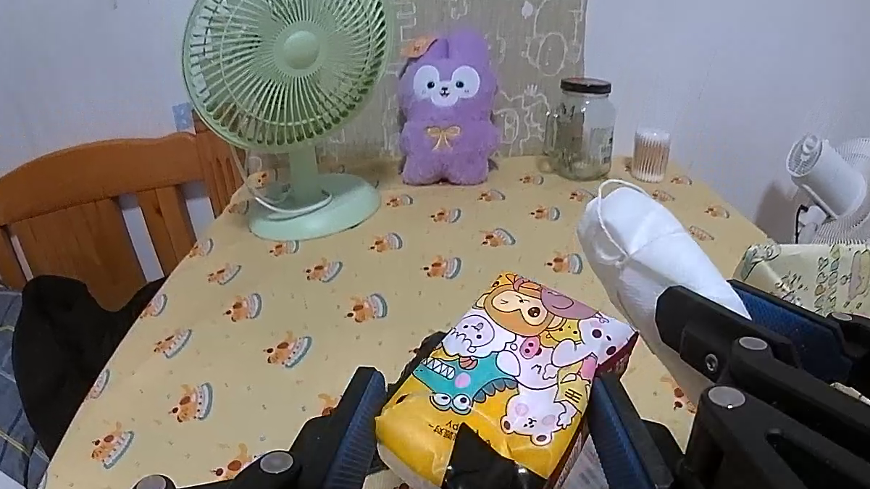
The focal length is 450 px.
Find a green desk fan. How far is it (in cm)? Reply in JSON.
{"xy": [290, 34], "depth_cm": 33.2}
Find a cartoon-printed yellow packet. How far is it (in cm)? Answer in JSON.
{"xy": [479, 427], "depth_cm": 10.6}
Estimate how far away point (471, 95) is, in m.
0.567
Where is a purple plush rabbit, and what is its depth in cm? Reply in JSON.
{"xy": [448, 87], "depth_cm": 56.3}
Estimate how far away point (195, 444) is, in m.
0.229
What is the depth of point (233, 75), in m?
0.330
